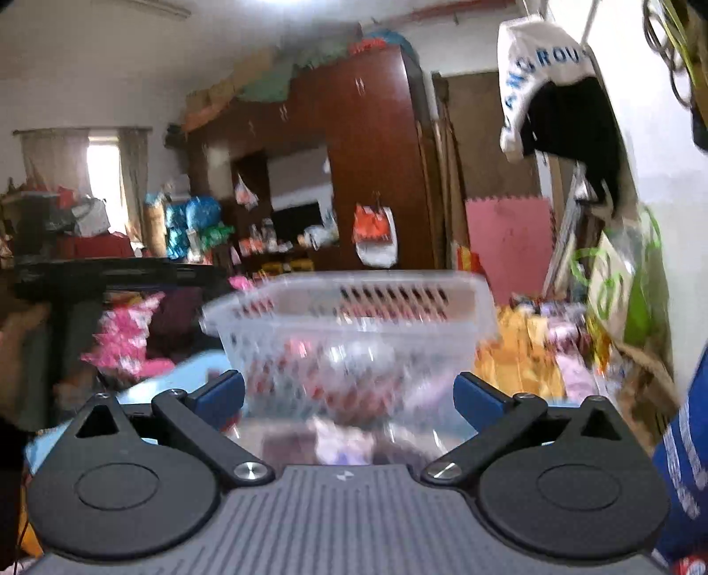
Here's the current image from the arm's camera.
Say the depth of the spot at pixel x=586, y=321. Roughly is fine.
Maybe 97 centimeters.
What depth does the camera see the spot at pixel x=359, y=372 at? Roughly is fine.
About 27 centimeters.
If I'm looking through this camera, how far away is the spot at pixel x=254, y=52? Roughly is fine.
Its depth is about 256 centimeters.
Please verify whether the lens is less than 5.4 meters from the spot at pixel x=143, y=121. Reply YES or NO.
YES
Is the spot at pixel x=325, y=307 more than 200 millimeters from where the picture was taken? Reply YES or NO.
YES
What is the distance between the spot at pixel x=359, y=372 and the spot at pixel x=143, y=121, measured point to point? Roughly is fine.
I get 432 centimeters.
